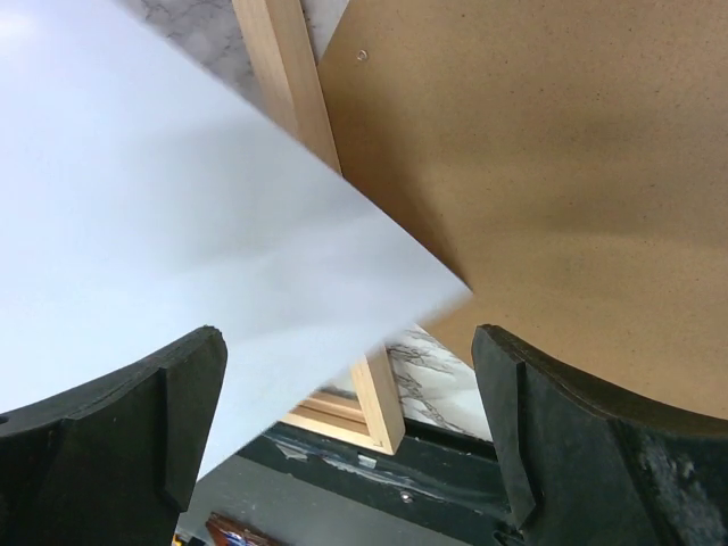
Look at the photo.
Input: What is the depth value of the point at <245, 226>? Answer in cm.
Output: Approximately 20.3 cm.
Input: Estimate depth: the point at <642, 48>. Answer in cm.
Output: The camera is 13.3 cm from the point at <642, 48>.
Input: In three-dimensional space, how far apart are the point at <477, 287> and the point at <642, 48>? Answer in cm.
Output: Around 11.0 cm, point to point.
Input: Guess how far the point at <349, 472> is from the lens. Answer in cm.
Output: 38.1 cm.
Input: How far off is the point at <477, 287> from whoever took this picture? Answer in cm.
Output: About 20.8 cm from the camera.
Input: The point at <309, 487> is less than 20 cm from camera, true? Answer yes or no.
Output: No
